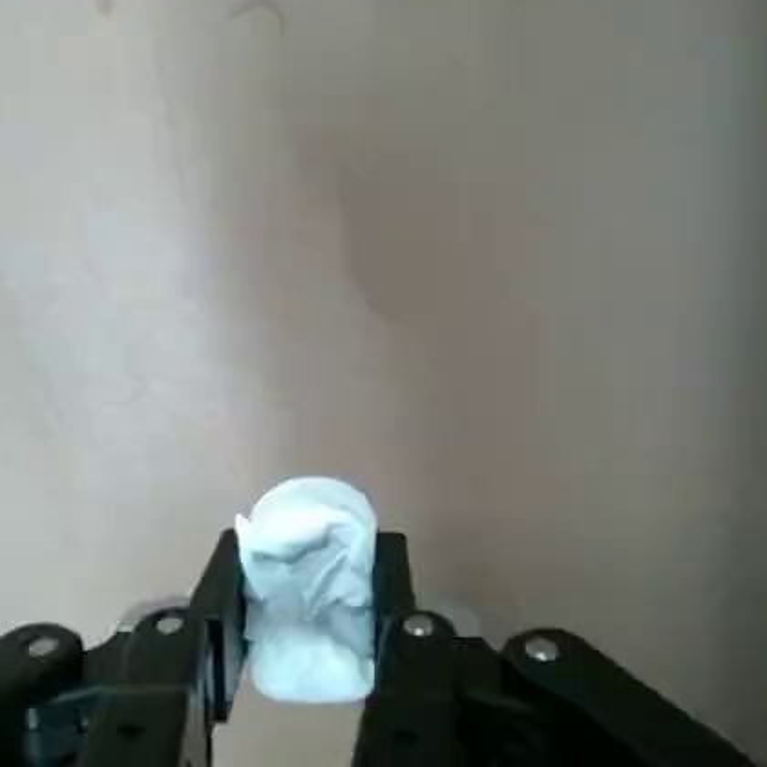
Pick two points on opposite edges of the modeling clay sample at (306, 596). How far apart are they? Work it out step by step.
Physical size ≈ 4.4 cm
Edge pixels: (306, 477), (306, 702)
Size in the image = 702 - 477 = 225 px
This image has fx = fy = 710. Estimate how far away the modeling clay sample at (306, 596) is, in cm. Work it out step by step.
Depth = focal length × physical size / size in the image = 710 × 4.4 / 225 = 13.9 cm
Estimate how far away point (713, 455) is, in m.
0.253
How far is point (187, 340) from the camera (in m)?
0.242
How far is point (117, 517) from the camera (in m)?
0.262
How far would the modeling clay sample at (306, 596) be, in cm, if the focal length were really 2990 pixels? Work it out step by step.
Depth = focal length × physical size / size in the image = 2990 × 4.4 / 225 = 58.5 cm
